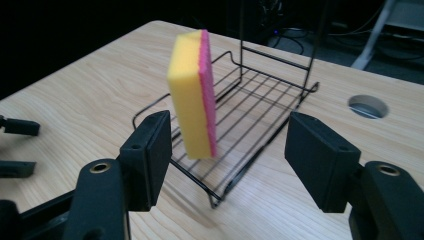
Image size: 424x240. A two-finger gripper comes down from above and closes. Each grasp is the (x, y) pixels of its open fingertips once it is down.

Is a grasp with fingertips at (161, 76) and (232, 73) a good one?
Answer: Yes

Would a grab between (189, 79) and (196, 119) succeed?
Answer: No

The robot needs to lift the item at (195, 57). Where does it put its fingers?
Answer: [[160, 65], [239, 90]]

